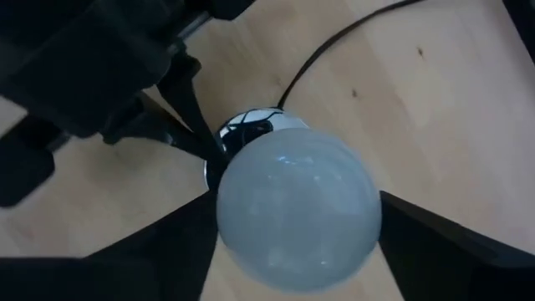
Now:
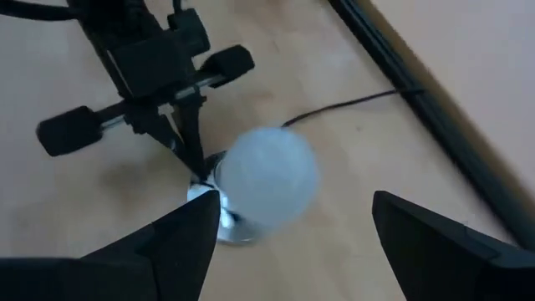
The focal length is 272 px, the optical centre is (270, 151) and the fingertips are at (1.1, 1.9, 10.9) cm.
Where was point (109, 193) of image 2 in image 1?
[107, 181]
